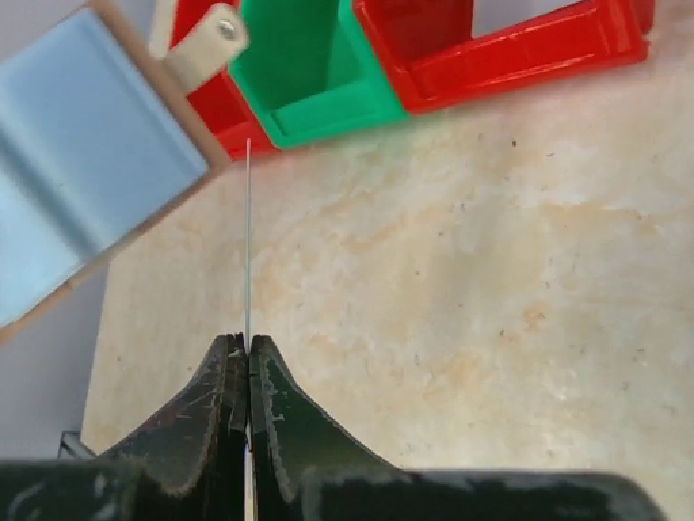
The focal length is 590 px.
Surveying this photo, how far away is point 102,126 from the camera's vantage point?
0.839 ft

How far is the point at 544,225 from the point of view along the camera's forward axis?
0.294 m

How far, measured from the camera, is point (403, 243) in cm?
35.7

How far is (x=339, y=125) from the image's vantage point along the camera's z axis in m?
0.368

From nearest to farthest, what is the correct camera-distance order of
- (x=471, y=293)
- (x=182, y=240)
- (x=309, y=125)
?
(x=471, y=293)
(x=309, y=125)
(x=182, y=240)

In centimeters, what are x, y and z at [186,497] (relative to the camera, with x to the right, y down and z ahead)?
(-1.2, 1.7, 4.1)

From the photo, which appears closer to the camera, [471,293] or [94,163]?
[94,163]

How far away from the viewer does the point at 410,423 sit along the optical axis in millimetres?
329

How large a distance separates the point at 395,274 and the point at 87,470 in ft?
1.077

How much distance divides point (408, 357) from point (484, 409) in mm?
55

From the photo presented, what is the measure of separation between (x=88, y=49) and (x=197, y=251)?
31.0 centimetres

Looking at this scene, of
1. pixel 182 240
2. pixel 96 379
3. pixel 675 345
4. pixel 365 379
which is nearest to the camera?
pixel 675 345

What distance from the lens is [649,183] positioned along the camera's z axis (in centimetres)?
26.3

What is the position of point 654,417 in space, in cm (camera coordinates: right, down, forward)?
(11.8, 6.1, 24.4)

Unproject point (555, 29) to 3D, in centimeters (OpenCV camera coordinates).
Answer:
(8.6, -9.7, 25.9)

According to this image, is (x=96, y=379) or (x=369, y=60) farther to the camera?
(x=96, y=379)

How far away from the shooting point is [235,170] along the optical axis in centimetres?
52.2

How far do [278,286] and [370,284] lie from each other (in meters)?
0.097

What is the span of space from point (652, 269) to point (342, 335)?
185 millimetres

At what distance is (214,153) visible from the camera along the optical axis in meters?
0.275

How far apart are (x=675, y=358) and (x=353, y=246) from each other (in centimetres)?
19.7

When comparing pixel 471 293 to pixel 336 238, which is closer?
pixel 471 293

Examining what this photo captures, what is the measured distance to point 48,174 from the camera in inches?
9.83
